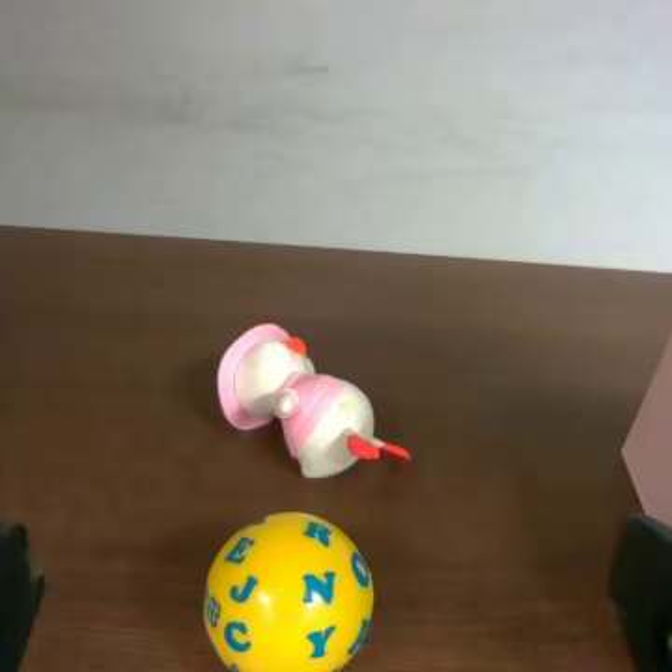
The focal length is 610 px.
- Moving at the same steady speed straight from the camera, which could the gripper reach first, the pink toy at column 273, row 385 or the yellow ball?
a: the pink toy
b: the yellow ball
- b
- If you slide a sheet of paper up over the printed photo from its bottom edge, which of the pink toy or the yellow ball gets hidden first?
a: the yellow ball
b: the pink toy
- a
